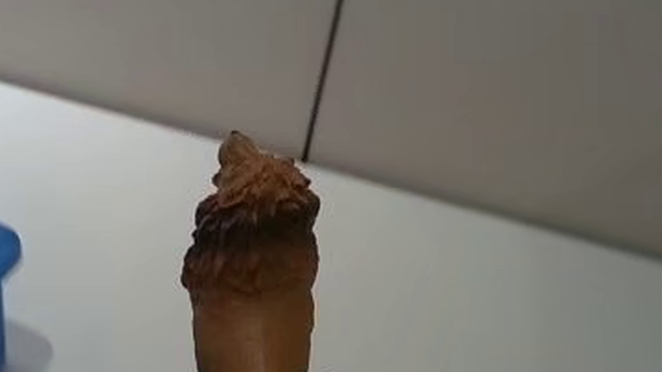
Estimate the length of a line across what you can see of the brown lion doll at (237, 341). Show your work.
True span ≈ 2.7 cm
Opposite edges: (194, 338), (309, 347)
Span in pixels = sqrt((309 - 194)^2 + (347 - 338)^2) = 115 px
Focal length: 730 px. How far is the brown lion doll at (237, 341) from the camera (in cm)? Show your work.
Depth = focal length * true span / span in pixels = 730 * 2.7 / 115 = 17.1 cm
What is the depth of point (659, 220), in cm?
45.7
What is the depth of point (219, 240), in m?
0.16
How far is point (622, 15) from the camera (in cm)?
39.8
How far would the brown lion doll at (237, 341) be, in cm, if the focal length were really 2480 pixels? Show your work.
Depth = focal length * true span / span in pixels = 2480 * 2.7 / 115 = 58.2 cm
